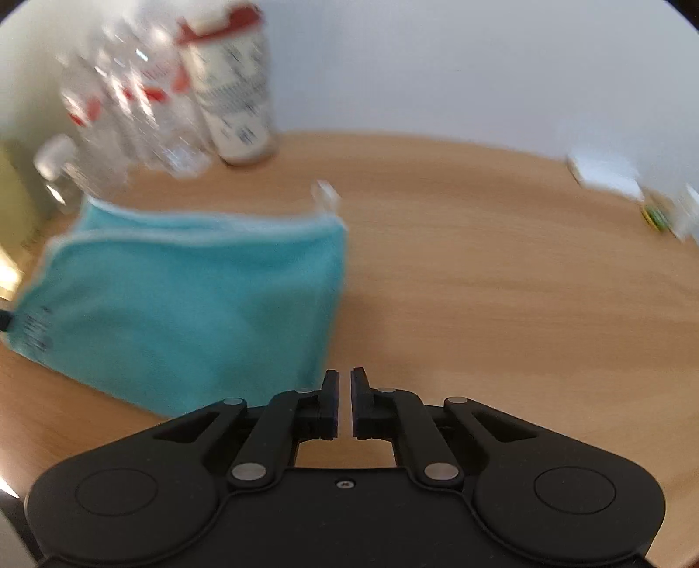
Camera distance of the point at column 401, row 113? Answer in a sentence.
The camera sees the point at column 401, row 113 at a depth of 349 mm.
Work out how far the point at column 244, row 30 is from the camera's viewpoint. Answer in a sentence.
In camera coordinates, the point at column 244, row 30 has a depth of 211 mm.
how far is the point at column 292, row 531 from the point at column 401, row 113 in real life
Answer in a sentence.
The Euclidean distance from the point at column 401, row 113 to the point at column 292, row 531 measures 411 mm.
What's the camera's distance to the point at column 142, row 265? Answer in a sentence.
In this image, the depth of the point at column 142, row 265 is roughly 266 mm.
Could you tell me how far apart the point at column 142, row 265 and the point at column 67, row 217 really are? Answer in a sentence.
A straight line from the point at column 142, row 265 to the point at column 67, row 217 would be 254 mm long.
depth of the point at column 246, row 188
Answer in a sentence.
The point at column 246, row 188 appears at a camera distance of 330 mm.
